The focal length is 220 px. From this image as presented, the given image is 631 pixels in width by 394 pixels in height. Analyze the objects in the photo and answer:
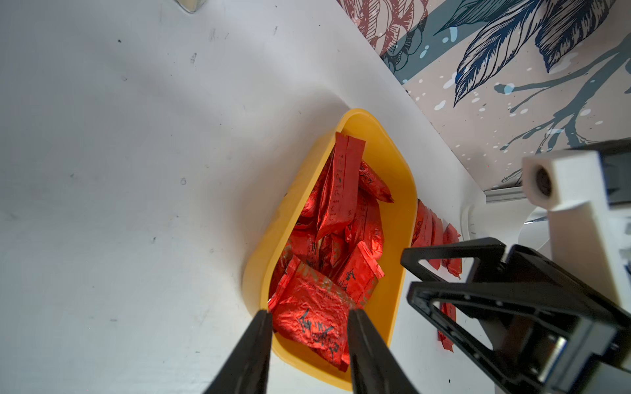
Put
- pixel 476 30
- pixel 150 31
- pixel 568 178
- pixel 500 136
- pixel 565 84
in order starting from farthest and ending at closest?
pixel 500 136
pixel 565 84
pixel 476 30
pixel 150 31
pixel 568 178

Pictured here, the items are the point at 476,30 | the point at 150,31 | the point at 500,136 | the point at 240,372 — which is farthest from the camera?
the point at 500,136

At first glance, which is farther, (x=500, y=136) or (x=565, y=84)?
(x=500, y=136)

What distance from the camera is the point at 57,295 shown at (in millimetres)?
135

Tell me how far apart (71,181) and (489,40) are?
0.622 metres

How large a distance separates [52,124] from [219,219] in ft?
0.396

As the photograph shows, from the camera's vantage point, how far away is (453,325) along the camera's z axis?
14.1cm

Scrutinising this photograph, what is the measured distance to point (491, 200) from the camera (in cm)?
79.1

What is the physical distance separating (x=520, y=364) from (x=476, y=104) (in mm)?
579

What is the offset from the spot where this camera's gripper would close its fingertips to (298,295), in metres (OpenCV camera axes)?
(-0.011, 0.031, 0.092)

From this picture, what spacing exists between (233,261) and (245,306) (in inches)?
1.58

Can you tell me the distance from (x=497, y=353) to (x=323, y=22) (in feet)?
1.310

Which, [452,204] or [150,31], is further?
[452,204]

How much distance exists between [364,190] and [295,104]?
0.135 m

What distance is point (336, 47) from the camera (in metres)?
0.345

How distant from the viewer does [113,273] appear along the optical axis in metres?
0.152

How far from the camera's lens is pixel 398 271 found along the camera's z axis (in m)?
0.262

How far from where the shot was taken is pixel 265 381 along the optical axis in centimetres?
8.2

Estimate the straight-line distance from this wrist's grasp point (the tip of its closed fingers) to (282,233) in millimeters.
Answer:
78

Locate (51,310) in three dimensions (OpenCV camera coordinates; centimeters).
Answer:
(-15.7, 6.7, 13.3)

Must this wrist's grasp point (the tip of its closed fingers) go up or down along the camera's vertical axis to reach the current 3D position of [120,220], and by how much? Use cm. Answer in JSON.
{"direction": "up", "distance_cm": 3.2}

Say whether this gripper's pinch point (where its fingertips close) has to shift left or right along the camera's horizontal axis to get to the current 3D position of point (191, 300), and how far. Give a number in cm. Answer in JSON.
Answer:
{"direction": "left", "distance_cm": 9.7}

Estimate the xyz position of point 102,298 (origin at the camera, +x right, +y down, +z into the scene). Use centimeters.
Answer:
(-13.9, 6.6, 14.7)

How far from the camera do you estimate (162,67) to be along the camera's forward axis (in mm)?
188

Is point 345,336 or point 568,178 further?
point 345,336

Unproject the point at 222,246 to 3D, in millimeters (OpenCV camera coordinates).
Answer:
(-80, 45, 197)

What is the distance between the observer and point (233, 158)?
0.215 meters
